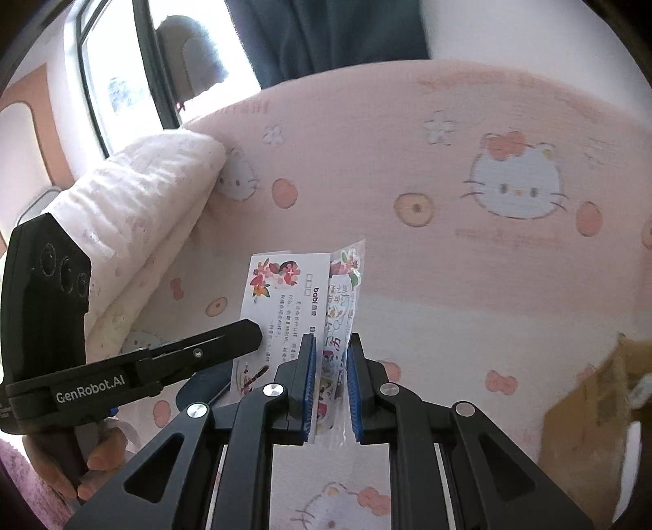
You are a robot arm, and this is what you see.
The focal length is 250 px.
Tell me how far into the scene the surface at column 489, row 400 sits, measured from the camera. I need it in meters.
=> Roughly 0.265 meters.
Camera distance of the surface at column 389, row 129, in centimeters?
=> Roughly 34.0 centimeters.
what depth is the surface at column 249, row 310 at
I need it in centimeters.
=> Roughly 15.6 centimeters.
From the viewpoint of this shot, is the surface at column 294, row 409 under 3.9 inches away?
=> Yes.
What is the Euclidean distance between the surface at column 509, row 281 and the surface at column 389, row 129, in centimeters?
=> Roughly 32.7 centimeters.
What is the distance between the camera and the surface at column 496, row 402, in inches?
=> Roughly 10.2 inches.
